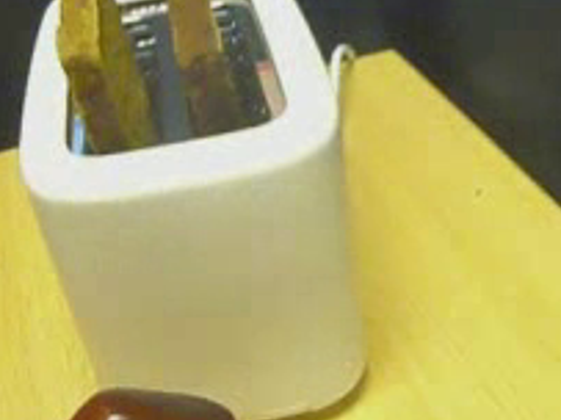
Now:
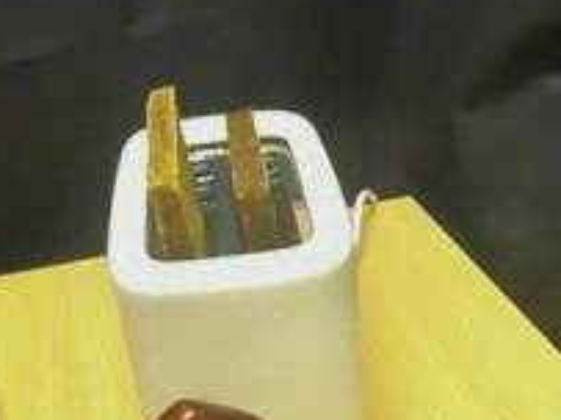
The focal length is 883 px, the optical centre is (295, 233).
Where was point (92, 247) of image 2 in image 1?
[13, 139]
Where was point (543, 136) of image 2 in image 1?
out of view
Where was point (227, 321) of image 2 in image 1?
[178, 228]
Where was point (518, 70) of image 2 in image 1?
out of view
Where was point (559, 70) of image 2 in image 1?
out of view
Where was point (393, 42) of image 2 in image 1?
out of view
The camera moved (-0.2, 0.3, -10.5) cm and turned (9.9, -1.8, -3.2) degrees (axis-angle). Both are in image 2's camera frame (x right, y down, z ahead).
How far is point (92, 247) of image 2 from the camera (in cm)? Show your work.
Same point in image 1: (13, 139)
Lens distortion: too large to triangulate
Estimated depth ≈ 85.2 cm
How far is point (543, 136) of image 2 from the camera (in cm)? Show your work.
Same point in image 1: out of view, so can't triangulate
Estimated depth ≈ 98.2 cm
